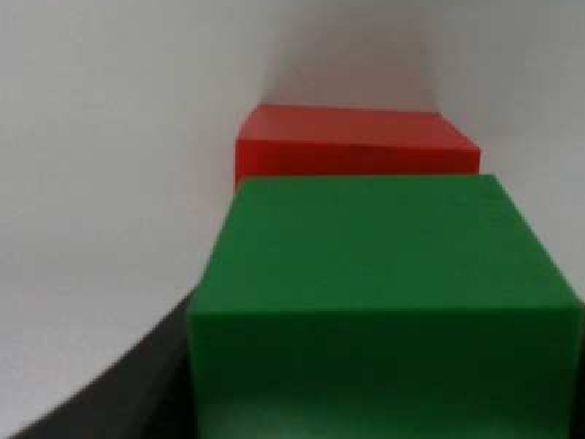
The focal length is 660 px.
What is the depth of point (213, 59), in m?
0.174
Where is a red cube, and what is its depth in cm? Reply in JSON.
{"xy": [296, 140], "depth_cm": 13.5}
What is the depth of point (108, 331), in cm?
19.1
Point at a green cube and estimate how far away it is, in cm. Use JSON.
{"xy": [387, 308], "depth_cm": 8.1}
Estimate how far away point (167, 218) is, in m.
0.183
